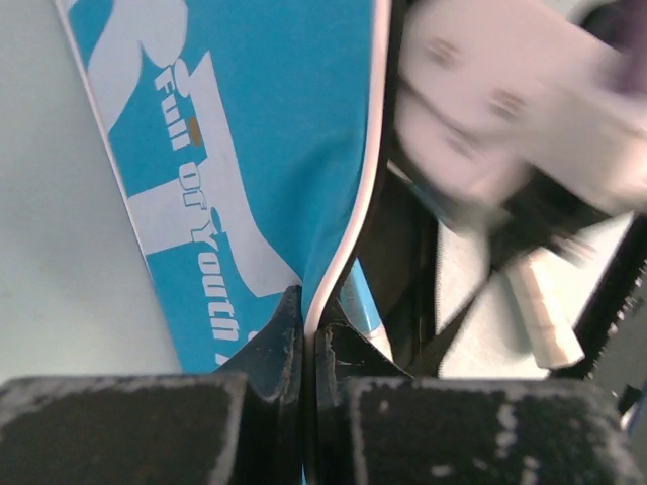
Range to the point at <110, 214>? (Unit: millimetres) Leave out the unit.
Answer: 213
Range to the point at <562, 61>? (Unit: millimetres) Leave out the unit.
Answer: 86
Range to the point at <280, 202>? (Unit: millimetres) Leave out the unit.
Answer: 138
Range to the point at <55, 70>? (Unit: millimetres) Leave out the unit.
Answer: 206
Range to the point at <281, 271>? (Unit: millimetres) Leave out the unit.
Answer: 143
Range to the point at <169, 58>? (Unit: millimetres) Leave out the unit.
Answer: 159
